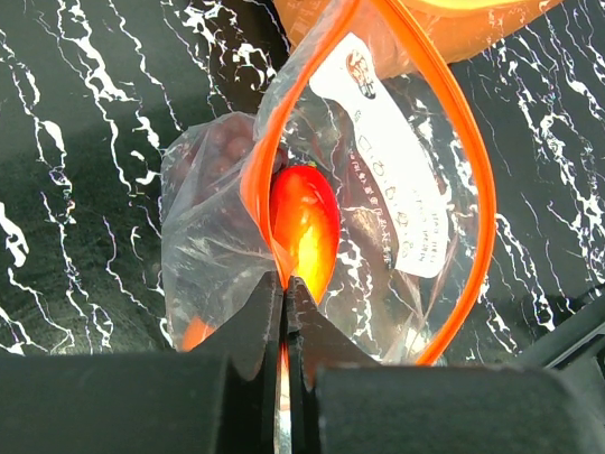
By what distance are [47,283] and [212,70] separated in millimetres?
226

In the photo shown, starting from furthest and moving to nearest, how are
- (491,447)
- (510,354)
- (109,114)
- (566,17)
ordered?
(566,17) > (510,354) > (109,114) > (491,447)

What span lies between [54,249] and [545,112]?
1.772 ft

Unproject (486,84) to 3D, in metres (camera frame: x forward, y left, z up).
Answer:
(0.500, -0.209, 0.162)

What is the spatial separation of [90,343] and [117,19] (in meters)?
0.270

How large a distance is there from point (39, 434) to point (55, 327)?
338 millimetres

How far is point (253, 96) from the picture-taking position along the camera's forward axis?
40.1cm

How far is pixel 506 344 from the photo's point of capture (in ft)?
1.495

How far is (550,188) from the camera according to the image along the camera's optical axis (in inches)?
20.04

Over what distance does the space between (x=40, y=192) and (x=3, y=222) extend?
0.111ft

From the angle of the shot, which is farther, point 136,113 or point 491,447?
point 136,113

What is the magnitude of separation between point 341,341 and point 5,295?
12.42 inches

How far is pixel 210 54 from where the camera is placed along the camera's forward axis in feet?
1.290

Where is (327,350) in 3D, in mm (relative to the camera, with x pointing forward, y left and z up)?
(87, -5, -25)

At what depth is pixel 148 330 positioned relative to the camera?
1.118 feet

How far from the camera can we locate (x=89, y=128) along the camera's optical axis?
13.73 inches

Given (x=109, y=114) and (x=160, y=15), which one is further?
(x=160, y=15)

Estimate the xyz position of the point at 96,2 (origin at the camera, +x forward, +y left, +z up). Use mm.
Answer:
(366, 175, 191)

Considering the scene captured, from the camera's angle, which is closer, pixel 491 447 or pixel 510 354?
pixel 491 447

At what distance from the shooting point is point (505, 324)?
18.07 inches

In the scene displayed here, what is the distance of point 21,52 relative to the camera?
340mm

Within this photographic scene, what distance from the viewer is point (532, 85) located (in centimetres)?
52.5

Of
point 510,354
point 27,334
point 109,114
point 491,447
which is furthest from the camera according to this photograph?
point 510,354
